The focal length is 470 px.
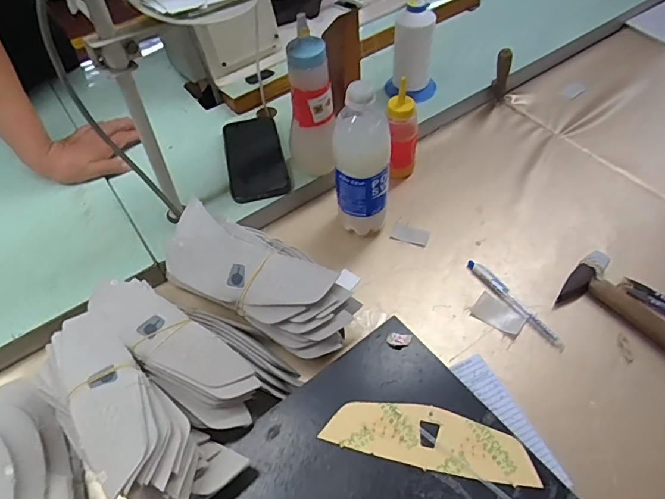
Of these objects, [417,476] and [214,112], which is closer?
[417,476]

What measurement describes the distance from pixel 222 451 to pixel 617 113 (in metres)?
0.737

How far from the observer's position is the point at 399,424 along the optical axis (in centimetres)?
44.0

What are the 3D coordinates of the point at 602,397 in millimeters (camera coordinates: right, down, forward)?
(268, 146, 468)

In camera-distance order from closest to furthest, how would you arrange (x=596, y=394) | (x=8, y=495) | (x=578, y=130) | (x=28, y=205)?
1. (x=8, y=495)
2. (x=596, y=394)
3. (x=28, y=205)
4. (x=578, y=130)

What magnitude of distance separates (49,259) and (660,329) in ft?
2.284

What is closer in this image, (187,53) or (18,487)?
(18,487)

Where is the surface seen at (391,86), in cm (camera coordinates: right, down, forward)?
(9.4, -26.0, 74.0)

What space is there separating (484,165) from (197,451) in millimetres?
535

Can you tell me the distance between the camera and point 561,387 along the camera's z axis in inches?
18.69

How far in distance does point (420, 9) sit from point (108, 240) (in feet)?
1.673

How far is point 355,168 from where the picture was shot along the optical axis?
1.740 ft

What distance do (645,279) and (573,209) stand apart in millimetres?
129

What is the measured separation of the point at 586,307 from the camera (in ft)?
1.713

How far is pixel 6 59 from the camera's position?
0.592m

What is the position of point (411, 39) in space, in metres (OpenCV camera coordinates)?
(0.114, -0.305, 0.672)

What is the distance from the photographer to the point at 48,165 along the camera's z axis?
0.637 m

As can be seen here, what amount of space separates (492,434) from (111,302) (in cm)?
38.0

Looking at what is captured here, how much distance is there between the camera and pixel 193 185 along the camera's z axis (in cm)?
66.4

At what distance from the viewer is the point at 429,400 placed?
453mm

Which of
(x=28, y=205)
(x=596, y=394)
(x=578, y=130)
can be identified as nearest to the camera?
(x=596, y=394)

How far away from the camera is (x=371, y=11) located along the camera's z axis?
2.803 ft

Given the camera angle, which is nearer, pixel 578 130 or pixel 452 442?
pixel 452 442
